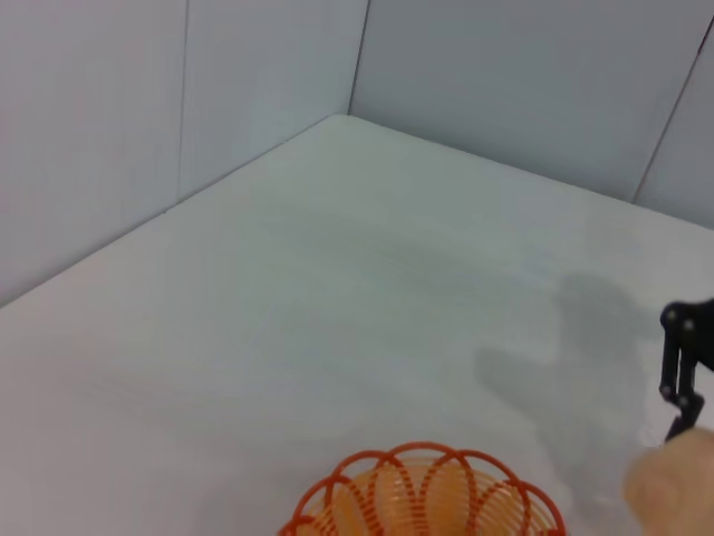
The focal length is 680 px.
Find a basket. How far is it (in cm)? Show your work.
Pixel: (417, 488)
Edge pixels: (309, 489), (539, 489)
Apparent size = 539 - 309 = 230 px
Physical size ≈ 11.6 cm
Distance = focal length · physical size / apparent size = 680 · 11.6 / 230 = 34.3 cm
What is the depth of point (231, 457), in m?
0.388
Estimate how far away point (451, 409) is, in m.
0.458
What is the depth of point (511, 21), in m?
0.804
